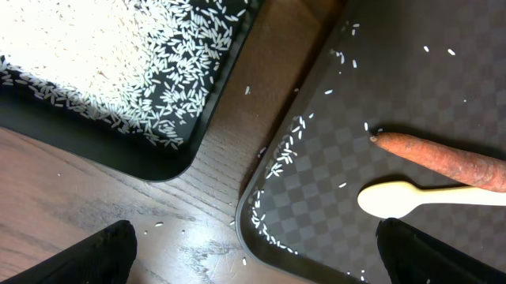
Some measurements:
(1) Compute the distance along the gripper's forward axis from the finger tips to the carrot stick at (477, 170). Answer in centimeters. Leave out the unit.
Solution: 10.8
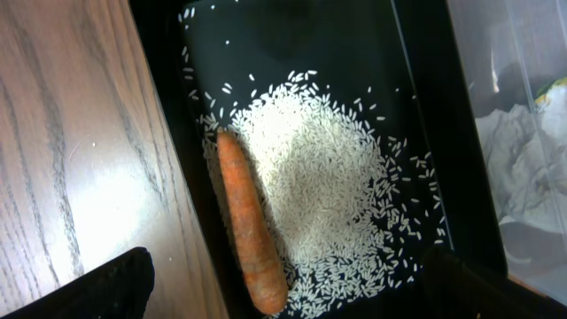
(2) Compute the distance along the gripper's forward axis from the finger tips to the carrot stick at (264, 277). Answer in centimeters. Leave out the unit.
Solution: 6.3
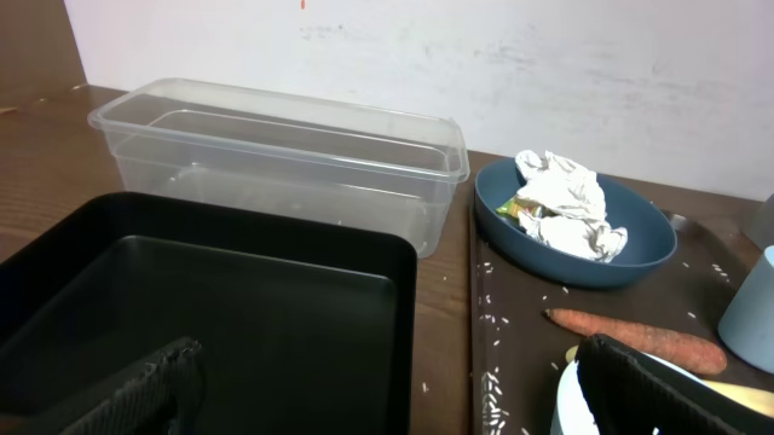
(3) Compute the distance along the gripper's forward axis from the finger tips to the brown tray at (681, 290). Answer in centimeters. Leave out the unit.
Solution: 24.7
